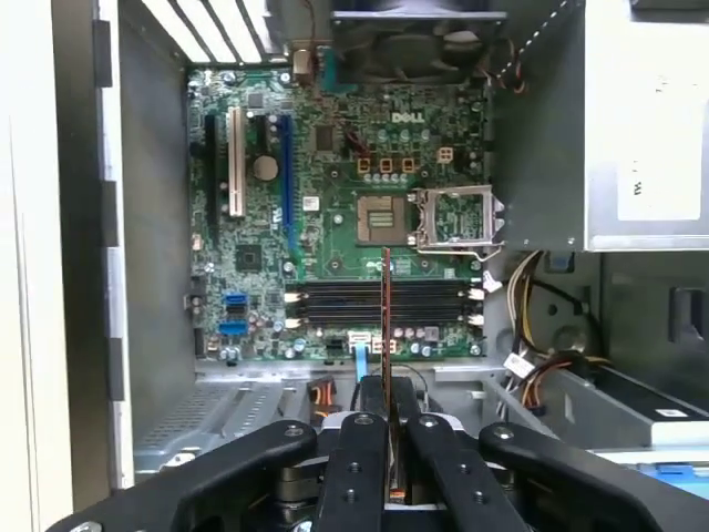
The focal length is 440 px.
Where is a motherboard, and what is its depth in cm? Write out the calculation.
Position in the image: (318, 174)
Endpoints: (190, 215), (493, 218)
Size in pixels = sqrt((493 - 190)^2 + (218 - 215)^2) = 303 px
True size ≈ 24.6 cm
Distance = focal length * true size / size in pixels = 440 * 24.6 / 303 = 35.7 cm
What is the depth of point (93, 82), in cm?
20.4
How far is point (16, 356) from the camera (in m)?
0.382
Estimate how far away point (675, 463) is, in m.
0.232
